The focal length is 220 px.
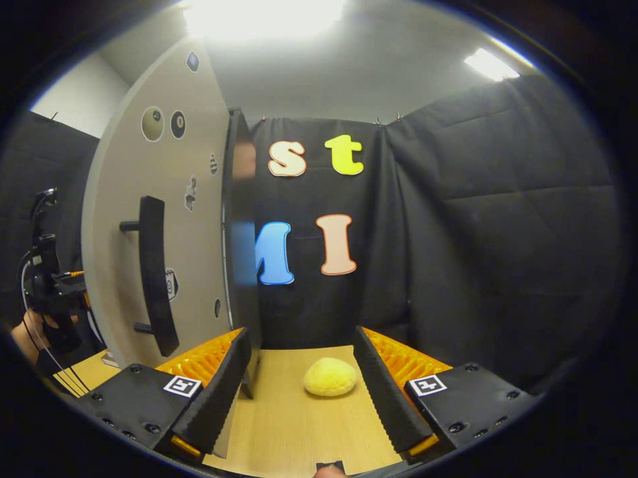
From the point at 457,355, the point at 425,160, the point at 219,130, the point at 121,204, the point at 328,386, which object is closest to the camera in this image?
the point at 121,204

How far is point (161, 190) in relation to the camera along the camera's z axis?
0.597 feet

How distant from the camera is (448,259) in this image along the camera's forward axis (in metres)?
0.76

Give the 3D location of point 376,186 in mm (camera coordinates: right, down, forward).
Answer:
(294, -302, 1019)

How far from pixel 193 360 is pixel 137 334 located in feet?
0.37

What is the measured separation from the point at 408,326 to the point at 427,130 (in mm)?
1078

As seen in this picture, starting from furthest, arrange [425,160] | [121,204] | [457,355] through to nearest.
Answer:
[425,160]
[457,355]
[121,204]

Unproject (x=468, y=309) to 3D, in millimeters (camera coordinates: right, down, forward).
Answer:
(599, 305, 645)

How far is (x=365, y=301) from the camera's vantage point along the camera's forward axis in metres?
0.95

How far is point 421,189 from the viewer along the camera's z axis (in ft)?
2.88

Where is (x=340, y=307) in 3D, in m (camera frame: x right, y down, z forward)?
(0.105, 0.362, 0.939)

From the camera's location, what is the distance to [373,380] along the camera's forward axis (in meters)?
0.09

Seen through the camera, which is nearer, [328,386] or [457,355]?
[328,386]

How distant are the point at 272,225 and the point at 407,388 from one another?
0.88m

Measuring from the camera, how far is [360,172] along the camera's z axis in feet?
3.38

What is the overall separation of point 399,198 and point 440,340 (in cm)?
77.2

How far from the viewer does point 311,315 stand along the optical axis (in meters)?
0.91

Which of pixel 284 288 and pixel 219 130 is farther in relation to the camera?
pixel 284 288

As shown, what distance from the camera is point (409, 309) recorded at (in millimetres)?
900

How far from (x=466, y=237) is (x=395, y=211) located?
376mm

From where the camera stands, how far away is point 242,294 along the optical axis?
0.48 meters

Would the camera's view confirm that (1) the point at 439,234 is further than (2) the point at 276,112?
No

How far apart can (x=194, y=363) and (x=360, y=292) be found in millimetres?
940
